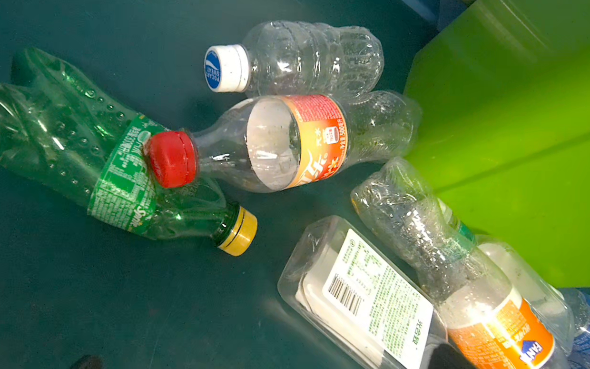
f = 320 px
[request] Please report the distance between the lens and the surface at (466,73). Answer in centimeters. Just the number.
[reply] 30
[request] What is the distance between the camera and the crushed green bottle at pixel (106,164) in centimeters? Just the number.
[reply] 15
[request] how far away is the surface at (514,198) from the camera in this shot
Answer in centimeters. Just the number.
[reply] 28
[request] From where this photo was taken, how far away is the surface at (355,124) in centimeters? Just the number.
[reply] 24
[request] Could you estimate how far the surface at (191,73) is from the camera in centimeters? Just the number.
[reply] 24
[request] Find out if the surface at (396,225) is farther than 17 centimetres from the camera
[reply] Yes.
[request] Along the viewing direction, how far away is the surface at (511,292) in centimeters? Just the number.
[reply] 25
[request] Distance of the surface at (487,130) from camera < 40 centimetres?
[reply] Yes.
